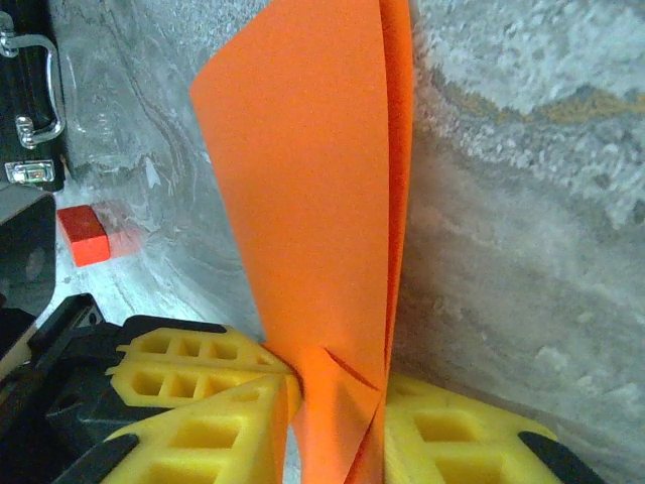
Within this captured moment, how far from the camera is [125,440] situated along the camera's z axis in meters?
0.063

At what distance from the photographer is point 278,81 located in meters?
0.112

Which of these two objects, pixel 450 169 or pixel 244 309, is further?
pixel 244 309

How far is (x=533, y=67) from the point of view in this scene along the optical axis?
63mm

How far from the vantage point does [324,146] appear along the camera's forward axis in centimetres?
10.5

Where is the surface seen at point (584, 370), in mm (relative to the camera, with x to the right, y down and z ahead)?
(46, 23, 69)

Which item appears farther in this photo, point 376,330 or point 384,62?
point 376,330

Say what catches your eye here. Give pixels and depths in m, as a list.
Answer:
- small red block (83, 234): 0.359 m

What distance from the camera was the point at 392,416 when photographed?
7.0 centimetres

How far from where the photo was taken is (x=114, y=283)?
40.2cm

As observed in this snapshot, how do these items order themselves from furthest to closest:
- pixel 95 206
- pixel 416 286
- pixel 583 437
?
pixel 95 206, pixel 416 286, pixel 583 437

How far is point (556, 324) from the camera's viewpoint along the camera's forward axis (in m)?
0.071

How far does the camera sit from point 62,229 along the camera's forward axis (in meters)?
0.365

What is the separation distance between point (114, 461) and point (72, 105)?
37.2cm

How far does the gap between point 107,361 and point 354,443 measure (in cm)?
8.9

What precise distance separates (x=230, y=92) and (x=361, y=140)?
0.208 ft

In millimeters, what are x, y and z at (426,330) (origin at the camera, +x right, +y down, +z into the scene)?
(25, 21, 95)

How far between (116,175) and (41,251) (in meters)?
0.173
